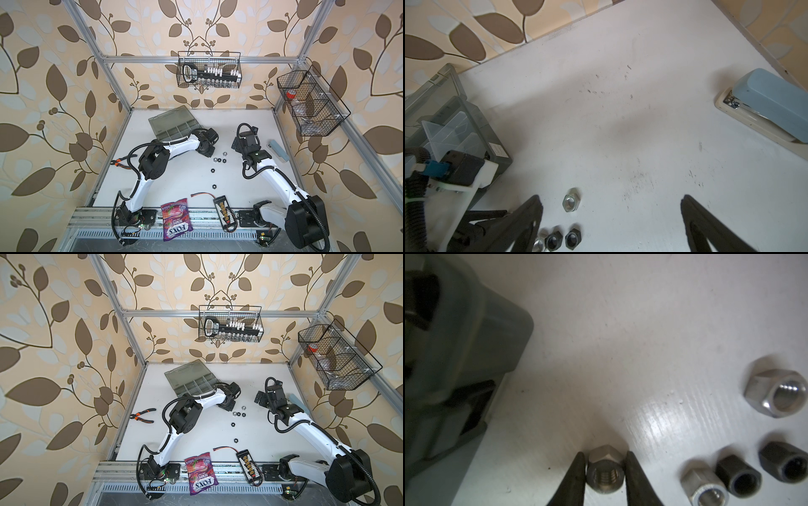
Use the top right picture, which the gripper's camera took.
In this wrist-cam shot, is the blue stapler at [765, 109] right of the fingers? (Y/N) Y
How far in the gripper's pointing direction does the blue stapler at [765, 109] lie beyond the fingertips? 111 millimetres
